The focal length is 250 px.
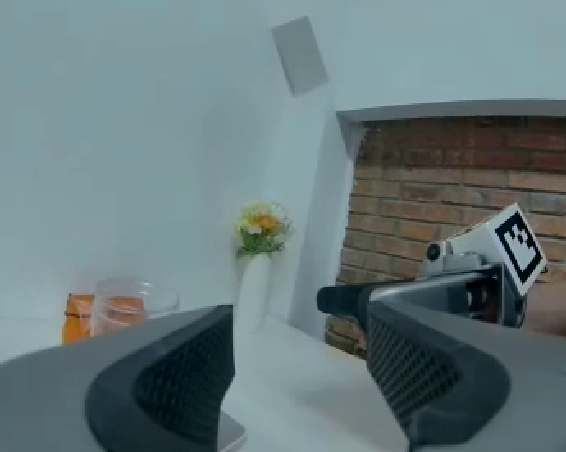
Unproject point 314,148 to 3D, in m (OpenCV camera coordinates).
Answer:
(0.089, -0.225, 0.684)

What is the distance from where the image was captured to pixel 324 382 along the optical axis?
441 millimetres

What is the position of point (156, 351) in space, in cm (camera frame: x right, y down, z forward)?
(-3.4, 3.5, 6.2)

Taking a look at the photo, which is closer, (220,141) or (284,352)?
(284,352)

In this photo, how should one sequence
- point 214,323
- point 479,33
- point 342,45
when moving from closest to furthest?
1. point 214,323
2. point 479,33
3. point 342,45

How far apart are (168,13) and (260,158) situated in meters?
0.445

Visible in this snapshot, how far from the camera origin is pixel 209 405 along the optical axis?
8.1 centimetres

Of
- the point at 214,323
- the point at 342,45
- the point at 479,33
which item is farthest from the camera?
the point at 342,45

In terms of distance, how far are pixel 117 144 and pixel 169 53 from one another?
24.0 cm

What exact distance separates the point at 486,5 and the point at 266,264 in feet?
3.127

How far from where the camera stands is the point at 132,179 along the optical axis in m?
0.468

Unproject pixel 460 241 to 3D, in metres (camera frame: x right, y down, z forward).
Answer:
(0.162, 0.019, 0.197)

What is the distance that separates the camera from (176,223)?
1.831 ft

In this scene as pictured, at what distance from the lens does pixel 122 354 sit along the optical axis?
0.056 m

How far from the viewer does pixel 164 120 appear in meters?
0.490

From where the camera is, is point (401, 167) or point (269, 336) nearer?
point (269, 336)

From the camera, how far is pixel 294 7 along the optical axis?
57.8cm

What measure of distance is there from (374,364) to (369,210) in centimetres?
72.6

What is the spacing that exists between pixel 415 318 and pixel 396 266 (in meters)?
0.698

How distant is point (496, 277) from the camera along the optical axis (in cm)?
14.8

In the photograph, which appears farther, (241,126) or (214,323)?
(241,126)

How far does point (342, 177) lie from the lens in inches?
30.88

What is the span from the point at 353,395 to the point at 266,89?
0.790 meters
